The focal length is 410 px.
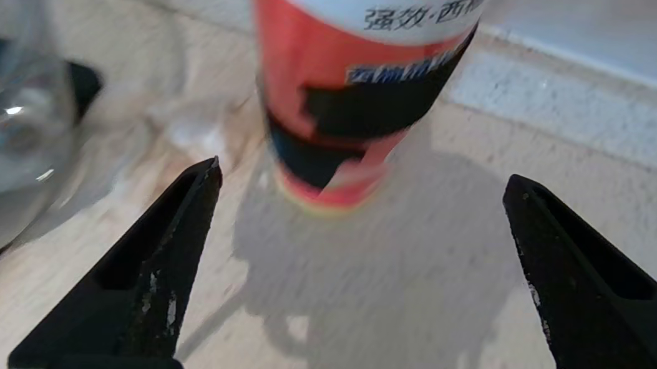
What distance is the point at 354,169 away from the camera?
6.02 inches

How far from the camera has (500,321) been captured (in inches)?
7.75

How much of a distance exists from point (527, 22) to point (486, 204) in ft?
0.326

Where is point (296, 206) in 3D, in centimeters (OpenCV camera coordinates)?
(-1.7, 1.1, 20.7)

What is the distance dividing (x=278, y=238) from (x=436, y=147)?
4.01 inches

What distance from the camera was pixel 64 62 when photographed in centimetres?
22.4

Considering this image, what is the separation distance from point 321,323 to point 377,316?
0.028 metres

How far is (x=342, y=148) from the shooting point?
0.136m

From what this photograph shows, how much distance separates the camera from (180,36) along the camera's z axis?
0.240 metres

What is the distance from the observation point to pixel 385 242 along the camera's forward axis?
206 mm

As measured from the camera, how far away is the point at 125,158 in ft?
0.675

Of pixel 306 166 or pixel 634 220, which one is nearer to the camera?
pixel 306 166

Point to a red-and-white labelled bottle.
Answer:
(360, 76)

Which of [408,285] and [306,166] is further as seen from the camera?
[408,285]

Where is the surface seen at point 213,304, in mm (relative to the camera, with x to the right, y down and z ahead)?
(-54, 56, 187)

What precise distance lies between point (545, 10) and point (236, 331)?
0.222 metres

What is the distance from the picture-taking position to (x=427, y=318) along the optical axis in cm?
19.4
